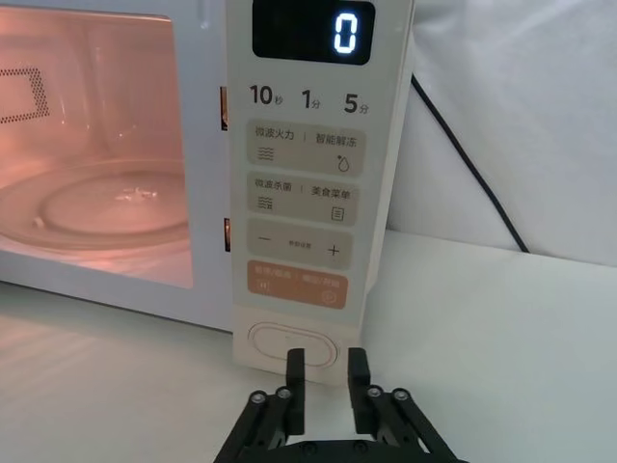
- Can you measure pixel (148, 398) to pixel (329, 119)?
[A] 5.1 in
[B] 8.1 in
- B
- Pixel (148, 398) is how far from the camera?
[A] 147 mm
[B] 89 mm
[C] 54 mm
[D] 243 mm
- D
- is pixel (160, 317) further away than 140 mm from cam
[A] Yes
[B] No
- A
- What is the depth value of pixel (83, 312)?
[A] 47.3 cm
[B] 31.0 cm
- B
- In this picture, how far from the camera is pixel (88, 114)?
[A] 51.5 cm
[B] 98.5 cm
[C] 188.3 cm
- A
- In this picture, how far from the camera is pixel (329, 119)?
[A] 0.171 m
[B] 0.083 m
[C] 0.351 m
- A
